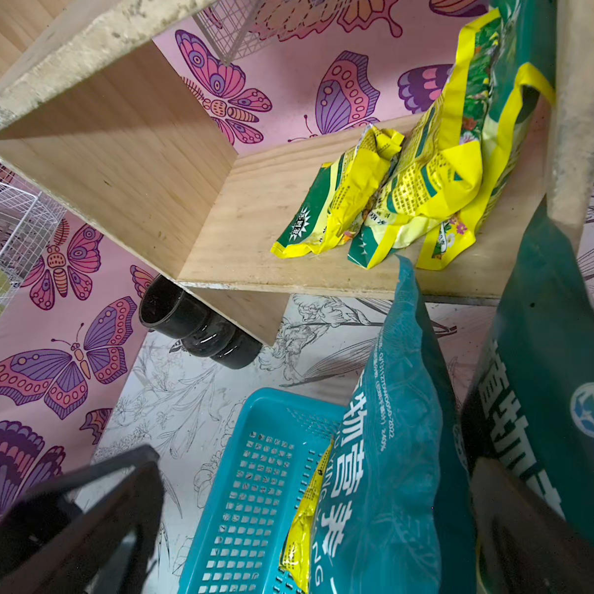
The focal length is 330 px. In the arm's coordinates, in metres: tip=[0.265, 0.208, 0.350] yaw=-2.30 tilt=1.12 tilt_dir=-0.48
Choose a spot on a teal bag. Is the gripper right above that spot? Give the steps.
Teal bag: at (395, 533)
Where the gripper would land: (393, 501)
Offset right in the picture ~ 0.002 m
Offset up in the picture ~ -0.011 m
Picture right, in the arm's axes = (cos(yaw), sin(yaw)) = (cos(-2.30), sin(-2.30)) = (-0.666, -0.746)
Picture up, in the arm's axes = (-sin(yaw), cos(yaw)) = (0.746, -0.666)
Move = offset right * picture right + offset up * picture up = 0.002 * (-0.666, -0.746) + (-0.011) * (0.746, -0.666) = (-0.010, 0.006) m
Target = tip + move = (0.265, 0.208) + (-0.010, 0.006) = (0.255, 0.214) m
Distance to move = sqrt((-0.010)**2 + 0.006**2) = 0.012 m
Lined up (within 0.02 m)? 0.012 < 0.02, so yes
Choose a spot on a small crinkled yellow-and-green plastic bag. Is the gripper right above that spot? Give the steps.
Small crinkled yellow-and-green plastic bag: at (329, 217)
Where the gripper would land: (393, 501)
Offset right in the picture ~ -0.028 m
Offset up in the picture ~ 0.174 m
Picture right, in the arm's axes = (cos(yaw), sin(yaw)) = (cos(-2.30), sin(-2.30)) = (-0.666, -0.746)
Picture up, in the arm's axes = (-sin(yaw), cos(yaw)) = (0.746, -0.666)
Move = offset right * picture right + offset up * picture up = -0.028 * (-0.666, -0.746) + 0.174 * (0.746, -0.666) = (0.148, -0.095) m
Target = tip + move = (0.265, 0.208) + (0.148, -0.095) = (0.413, 0.113) m
Distance to move = sqrt(0.148**2 + (-0.095)**2) = 0.176 m
Lined up (within 0.02 m)? 0.176 >= 0.02, so no
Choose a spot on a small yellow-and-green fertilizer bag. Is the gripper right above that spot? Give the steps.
Small yellow-and-green fertilizer bag: at (434, 180)
Where the gripper would land: (393, 501)
Offset right in the picture ~ 0.050 m
Offset up in the picture ~ 0.136 m
Picture right, in the arm's axes = (cos(yaw), sin(yaw)) = (cos(-2.30), sin(-2.30)) = (-0.666, -0.746)
Picture up, in the arm's axes = (-sin(yaw), cos(yaw)) = (0.746, -0.666)
Move = offset right * picture right + offset up * picture up = 0.050 * (-0.666, -0.746) + 0.136 * (0.746, -0.666) = (0.068, -0.128) m
Target = tip + move = (0.265, 0.208) + (0.068, -0.128) = (0.333, 0.080) m
Distance to move = sqrt(0.068**2 + (-0.128)**2) = 0.145 m
Lined up (within 0.02 m)? 0.145 >= 0.02, so no
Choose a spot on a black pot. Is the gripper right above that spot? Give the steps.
Black pot: at (174, 314)
Where the gripper would land: (393, 501)
Offset right in the picture ~ -0.300 m
Offset up in the picture ~ 0.214 m
Picture right, in the arm's axes = (cos(yaw), sin(yaw)) = (cos(-2.30), sin(-2.30)) = (-0.666, -0.746)
Picture up, in the arm's axes = (-sin(yaw), cos(yaw)) = (0.746, -0.666)
Move = offset right * picture right + offset up * picture up = -0.300 * (-0.666, -0.746) + 0.214 * (0.746, -0.666) = (0.359, 0.081) m
Target = tip + move = (0.265, 0.208) + (0.359, 0.081) = (0.624, 0.289) m
Distance to move = sqrt(0.359**2 + 0.081**2) = 0.368 m
Lined up (within 0.02 m)? 0.368 >= 0.02, so no
